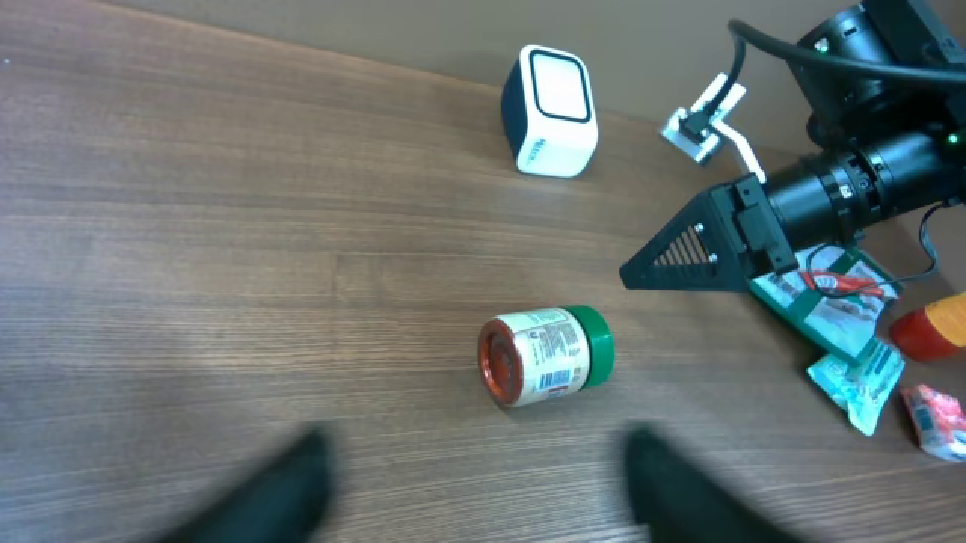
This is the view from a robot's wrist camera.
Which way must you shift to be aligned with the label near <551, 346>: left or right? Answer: Right.
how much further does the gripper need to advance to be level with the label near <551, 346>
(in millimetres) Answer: About 210 millimetres.
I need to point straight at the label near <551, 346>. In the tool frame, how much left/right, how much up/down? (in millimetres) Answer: Right 47 millimetres, then down 122 millimetres.
